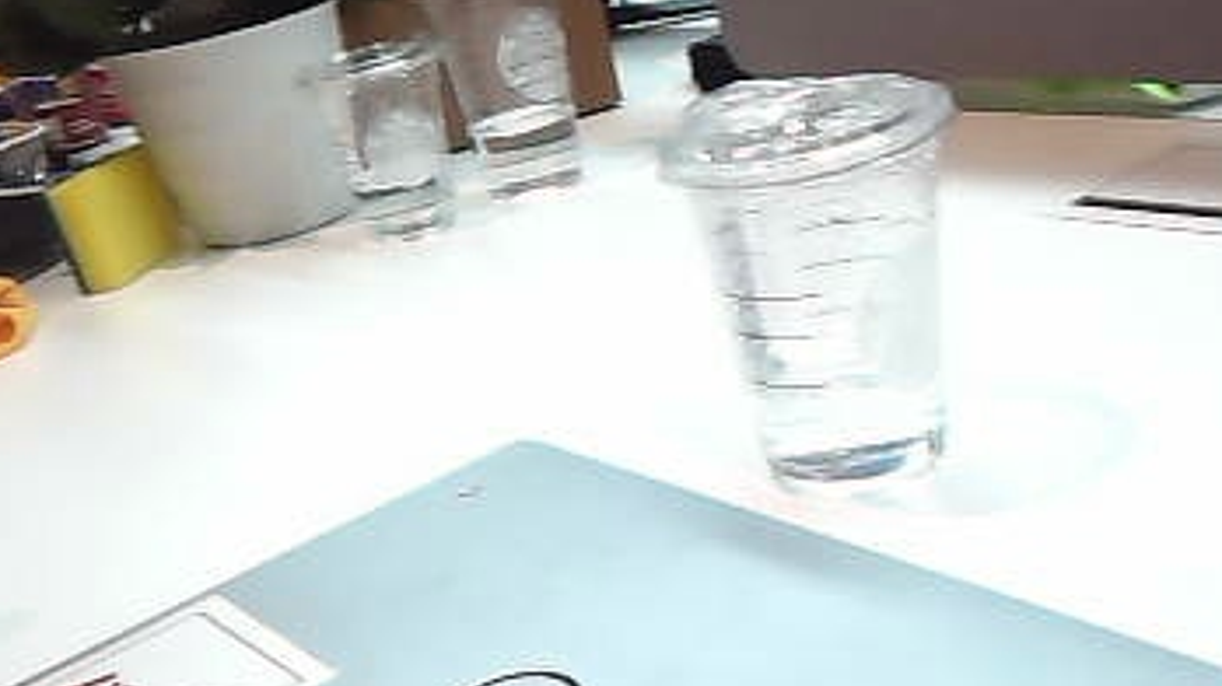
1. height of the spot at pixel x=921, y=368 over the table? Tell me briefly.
The spot at pixel x=921, y=368 is 3.9 cm above the table.
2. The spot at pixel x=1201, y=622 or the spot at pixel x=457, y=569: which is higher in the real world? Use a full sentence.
Of the spot at pixel x=1201, y=622 and the spot at pixel x=457, y=569, the spot at pixel x=457, y=569 is higher.
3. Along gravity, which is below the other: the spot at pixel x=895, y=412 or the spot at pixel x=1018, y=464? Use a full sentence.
Of the spot at pixel x=895, y=412 and the spot at pixel x=1018, y=464, the spot at pixel x=1018, y=464 is lower.
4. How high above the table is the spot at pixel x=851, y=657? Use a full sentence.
Measured up from the table, the spot at pixel x=851, y=657 is at 2.2 cm.
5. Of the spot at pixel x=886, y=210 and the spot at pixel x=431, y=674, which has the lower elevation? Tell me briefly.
The one that's lower is the spot at pixel x=431, y=674.
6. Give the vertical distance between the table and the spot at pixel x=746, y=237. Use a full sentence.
Relative to the table, the height of the spot at pixel x=746, y=237 is 9.7 cm.
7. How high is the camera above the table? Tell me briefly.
The lens's height over the table is 24.1 cm.
